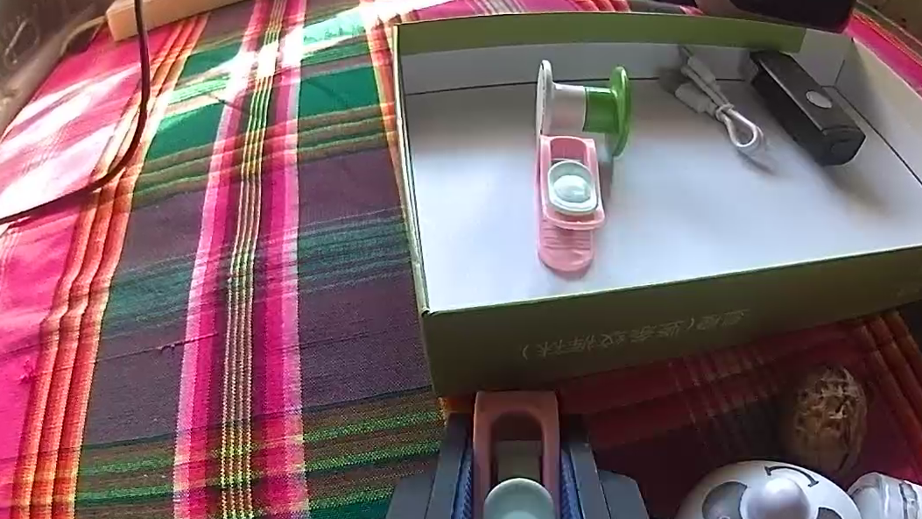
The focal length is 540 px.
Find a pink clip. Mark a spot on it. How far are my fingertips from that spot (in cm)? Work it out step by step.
Where the fingertips would meet: at (512, 434), depth ≈ 13.1 cm
Pink clip: at (564, 231), depth ≈ 15.0 cm
Forward = object depth - fingertip depth = 15.0 - 13.1 = 1.9 cm
Right of the fingertips ≈ 1.5 cm
Down from the fingertips ≈ -5.2 cm
Distance = √(forward² + right² + down²) = √(1.9² + 1.5² + (-5.2)²) = 5.7 cm
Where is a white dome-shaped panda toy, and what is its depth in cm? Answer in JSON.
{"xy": [768, 515], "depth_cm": 9.5}
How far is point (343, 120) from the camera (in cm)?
20.9
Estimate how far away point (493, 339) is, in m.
0.116
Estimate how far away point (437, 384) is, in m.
0.128
